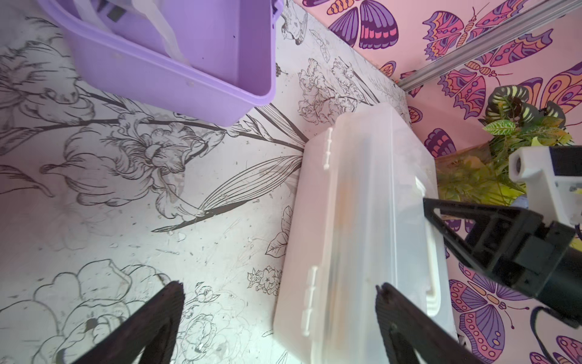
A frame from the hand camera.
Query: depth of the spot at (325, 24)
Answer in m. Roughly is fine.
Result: I'd estimate 0.47 m.
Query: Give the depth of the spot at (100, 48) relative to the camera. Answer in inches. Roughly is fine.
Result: 5 in, roughly.
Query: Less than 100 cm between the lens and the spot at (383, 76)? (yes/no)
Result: Yes.
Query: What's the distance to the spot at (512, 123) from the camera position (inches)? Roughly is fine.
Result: Roughly 15 in.
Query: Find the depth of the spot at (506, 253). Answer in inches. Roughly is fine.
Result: Depth: 7 in.
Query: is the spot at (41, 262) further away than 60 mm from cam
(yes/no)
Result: Yes.
